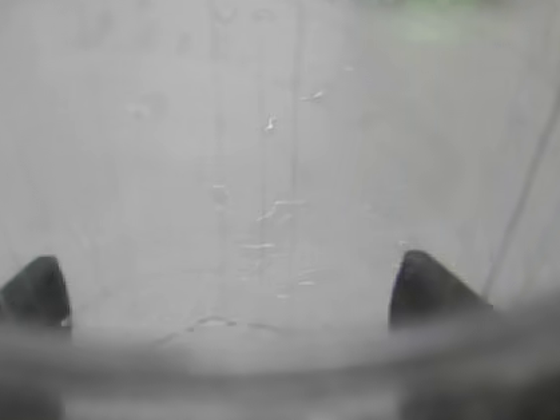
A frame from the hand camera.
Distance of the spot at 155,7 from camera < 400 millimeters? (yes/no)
Yes.
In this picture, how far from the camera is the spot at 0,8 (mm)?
211 millimeters.
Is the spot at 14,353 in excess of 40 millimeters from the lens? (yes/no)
Yes.
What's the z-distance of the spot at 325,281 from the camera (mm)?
143 millimeters.
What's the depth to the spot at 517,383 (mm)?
81 millimeters.
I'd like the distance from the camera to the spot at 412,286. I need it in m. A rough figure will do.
0.11 meters.
